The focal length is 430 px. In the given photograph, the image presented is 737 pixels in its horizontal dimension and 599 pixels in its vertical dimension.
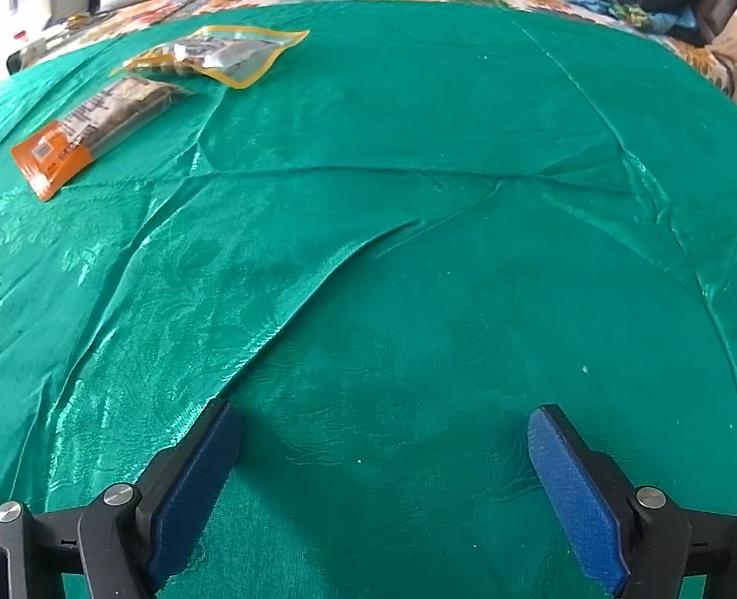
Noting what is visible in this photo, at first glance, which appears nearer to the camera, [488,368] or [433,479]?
[433,479]

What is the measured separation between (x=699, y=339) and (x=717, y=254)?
2.44 inches

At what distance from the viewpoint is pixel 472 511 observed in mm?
104

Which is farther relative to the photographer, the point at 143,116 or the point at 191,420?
the point at 143,116

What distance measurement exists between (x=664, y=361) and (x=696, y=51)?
1.041 meters

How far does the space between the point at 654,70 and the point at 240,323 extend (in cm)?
44.8

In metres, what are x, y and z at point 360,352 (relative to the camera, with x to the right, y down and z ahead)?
(-0.003, 0.017, 0.135)

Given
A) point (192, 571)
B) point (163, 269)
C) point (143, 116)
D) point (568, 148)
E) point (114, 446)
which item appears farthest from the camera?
point (143, 116)

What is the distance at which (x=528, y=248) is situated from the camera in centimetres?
16.0

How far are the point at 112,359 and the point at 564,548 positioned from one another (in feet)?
0.522

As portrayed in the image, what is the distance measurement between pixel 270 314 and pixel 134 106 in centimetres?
20.1

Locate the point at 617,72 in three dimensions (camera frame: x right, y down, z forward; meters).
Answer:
(0.224, -0.205, 0.295)

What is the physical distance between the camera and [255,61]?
0.257 metres

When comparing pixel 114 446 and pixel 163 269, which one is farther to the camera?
pixel 163 269

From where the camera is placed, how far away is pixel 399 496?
0.107 m

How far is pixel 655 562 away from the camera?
4.9 cm

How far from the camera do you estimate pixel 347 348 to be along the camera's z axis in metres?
0.136

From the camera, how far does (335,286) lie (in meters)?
0.151

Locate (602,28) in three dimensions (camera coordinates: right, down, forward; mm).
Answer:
(295, -343, 398)

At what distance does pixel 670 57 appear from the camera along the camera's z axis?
1.185ft

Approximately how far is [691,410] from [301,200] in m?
0.177

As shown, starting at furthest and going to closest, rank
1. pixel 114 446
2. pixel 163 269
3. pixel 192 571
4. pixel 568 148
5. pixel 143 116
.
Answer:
pixel 143 116
pixel 568 148
pixel 163 269
pixel 114 446
pixel 192 571

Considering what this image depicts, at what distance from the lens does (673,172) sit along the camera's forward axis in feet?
0.651
